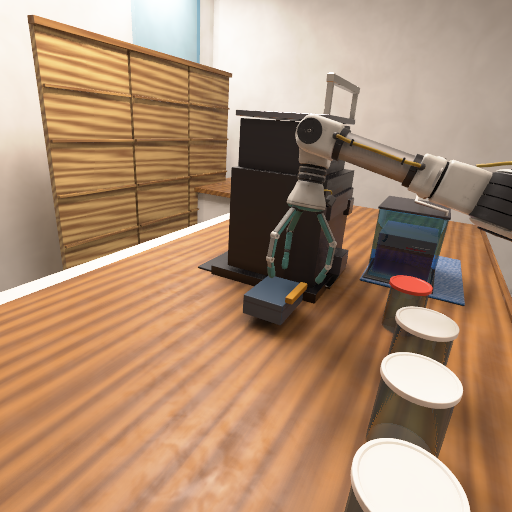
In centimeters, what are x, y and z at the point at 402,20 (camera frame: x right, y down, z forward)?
(127.2, -204.5, 302.4)

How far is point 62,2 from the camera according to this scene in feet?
7.835

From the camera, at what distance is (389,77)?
10.469 ft

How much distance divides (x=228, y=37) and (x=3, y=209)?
2.873m

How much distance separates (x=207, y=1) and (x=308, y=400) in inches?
167.53

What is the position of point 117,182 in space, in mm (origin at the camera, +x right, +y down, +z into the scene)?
(-918, -487, 2309)

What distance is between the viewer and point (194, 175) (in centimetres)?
299.4

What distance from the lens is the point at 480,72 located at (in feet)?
9.454

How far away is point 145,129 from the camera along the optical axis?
7.943 feet

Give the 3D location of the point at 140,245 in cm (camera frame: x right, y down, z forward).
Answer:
(-51.2, -4.7, 154.2)

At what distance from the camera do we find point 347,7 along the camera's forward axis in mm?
3186

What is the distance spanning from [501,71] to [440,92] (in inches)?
17.39

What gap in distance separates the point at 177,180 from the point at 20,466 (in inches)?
100.68

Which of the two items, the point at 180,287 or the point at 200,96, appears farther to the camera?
the point at 200,96

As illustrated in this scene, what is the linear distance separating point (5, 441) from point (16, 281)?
2459mm

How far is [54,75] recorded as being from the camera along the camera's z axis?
1.802m

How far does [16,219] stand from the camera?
2435 mm

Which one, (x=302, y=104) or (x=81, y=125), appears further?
(x=302, y=104)

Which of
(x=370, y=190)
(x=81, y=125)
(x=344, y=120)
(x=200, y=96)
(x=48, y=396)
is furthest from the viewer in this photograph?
(x=370, y=190)

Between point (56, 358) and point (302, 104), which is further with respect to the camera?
point (302, 104)

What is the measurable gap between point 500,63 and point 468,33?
357mm

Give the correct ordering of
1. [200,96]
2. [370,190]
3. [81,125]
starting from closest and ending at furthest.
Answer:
[81,125], [200,96], [370,190]

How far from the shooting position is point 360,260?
129.3cm
